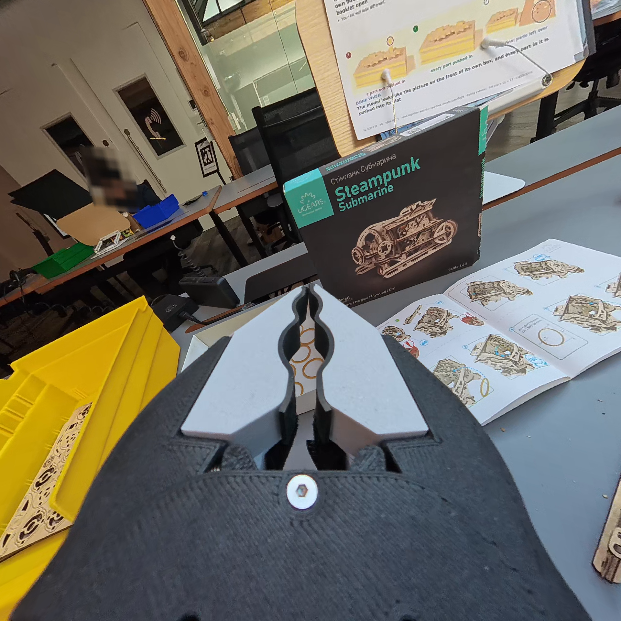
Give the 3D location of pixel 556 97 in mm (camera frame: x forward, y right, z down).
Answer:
(1768, 1669, -1447)

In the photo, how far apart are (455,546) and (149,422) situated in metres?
0.071

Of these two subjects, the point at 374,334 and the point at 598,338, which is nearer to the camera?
the point at 374,334

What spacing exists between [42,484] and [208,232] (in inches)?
174.08

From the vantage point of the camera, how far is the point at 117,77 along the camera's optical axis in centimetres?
323.5

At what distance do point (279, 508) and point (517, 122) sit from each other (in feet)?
13.796

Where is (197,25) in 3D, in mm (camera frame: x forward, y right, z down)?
(3092, -1337, -3379)

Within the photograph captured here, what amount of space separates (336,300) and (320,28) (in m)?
0.409

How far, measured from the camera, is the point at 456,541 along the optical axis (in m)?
0.044

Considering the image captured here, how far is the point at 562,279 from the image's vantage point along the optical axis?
0.878ft

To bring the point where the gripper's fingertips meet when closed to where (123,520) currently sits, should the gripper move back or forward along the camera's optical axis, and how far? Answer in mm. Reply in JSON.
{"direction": "back", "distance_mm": 103}

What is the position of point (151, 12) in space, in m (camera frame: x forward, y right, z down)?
(1.795, -1.098, -2.054)

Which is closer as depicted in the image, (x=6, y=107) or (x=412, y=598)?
(x=412, y=598)

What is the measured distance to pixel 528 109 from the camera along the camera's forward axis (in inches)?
120.70

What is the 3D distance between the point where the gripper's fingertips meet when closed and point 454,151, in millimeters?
216

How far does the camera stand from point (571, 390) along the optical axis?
196 millimetres

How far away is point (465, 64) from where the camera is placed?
1.101ft

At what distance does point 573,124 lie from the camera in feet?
7.401

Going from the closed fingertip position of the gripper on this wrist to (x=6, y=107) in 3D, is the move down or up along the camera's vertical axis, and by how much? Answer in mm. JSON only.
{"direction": "up", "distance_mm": 2484}

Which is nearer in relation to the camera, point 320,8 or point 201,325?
point 320,8

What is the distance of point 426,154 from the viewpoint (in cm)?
24.7

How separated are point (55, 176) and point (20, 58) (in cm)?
341.4

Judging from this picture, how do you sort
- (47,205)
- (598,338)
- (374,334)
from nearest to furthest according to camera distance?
(374,334) < (598,338) < (47,205)

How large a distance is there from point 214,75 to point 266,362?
441.4 cm

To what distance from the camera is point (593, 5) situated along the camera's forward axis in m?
1.517

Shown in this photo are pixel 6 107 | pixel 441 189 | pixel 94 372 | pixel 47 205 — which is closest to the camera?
pixel 441 189

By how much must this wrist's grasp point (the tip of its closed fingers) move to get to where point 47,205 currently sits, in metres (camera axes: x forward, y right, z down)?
(1.325, -1.492, -0.581)
